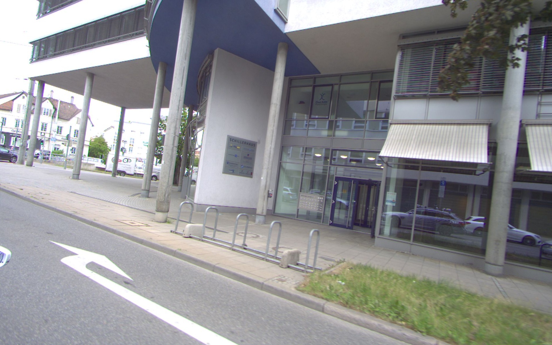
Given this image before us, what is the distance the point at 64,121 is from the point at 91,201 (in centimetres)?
6659

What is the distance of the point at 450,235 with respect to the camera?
12462 mm

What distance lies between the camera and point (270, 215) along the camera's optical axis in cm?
1447

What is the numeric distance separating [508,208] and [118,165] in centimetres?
3735

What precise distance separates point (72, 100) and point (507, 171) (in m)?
84.1

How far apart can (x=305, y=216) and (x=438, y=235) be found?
6.67m

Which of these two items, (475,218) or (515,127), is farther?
(475,218)

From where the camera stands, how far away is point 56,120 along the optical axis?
6085 centimetres

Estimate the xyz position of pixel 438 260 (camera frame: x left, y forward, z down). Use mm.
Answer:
(-4815, 8485, 2314)

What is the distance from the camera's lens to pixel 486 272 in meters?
7.61

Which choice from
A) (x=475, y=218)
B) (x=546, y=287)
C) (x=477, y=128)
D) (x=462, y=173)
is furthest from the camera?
(x=475, y=218)

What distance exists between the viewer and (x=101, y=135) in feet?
260

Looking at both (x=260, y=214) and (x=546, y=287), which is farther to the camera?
(x=260, y=214)

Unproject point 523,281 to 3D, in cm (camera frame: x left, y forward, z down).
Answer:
(-622, 715, 247)

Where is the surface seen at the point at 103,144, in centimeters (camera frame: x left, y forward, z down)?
(4860, 7926, -954)

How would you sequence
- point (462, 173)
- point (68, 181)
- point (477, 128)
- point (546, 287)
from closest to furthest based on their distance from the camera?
1. point (546, 287)
2. point (477, 128)
3. point (462, 173)
4. point (68, 181)

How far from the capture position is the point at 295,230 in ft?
35.3

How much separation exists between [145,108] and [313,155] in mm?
19686

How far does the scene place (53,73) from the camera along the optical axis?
20339mm

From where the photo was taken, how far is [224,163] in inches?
514

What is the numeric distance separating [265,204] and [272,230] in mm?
1300

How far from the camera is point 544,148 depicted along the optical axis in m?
7.04

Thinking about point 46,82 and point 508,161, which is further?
point 46,82
